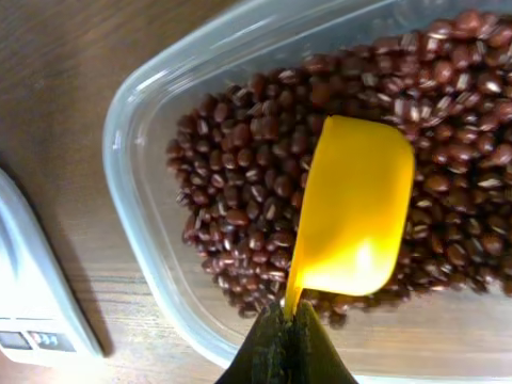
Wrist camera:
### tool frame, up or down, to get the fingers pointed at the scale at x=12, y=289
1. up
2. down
2. down

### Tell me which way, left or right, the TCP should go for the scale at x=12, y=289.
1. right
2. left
2. left

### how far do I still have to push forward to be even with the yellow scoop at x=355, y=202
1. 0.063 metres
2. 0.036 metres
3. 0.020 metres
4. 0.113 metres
3. 0.020 metres

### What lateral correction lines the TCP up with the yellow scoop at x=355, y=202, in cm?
Right: 1.9 centimetres

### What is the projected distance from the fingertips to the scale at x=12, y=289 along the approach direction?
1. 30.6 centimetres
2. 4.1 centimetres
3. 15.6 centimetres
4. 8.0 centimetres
3. 15.6 centimetres

